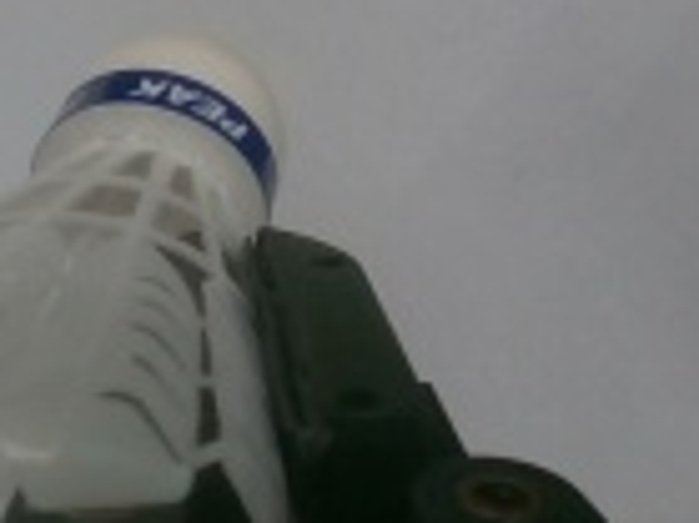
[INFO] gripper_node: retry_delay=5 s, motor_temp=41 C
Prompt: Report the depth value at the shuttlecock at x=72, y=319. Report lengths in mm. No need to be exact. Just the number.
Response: 90

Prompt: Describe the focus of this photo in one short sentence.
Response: The photo is soft and blurry, with little fine detail.

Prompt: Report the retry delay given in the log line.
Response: 5 s

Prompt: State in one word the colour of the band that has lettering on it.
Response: Blue

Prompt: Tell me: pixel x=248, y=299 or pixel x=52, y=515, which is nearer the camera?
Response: pixel x=52, y=515

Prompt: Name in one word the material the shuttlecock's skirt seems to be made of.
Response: Plastic

